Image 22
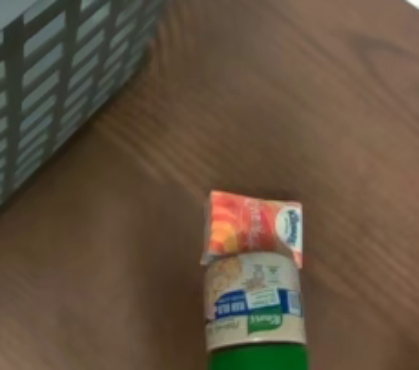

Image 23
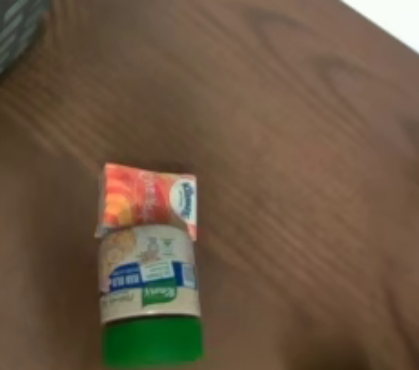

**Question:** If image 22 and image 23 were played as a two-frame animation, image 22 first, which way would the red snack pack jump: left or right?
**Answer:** left

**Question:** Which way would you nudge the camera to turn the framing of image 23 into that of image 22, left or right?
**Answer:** left

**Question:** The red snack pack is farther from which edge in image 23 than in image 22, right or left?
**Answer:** right

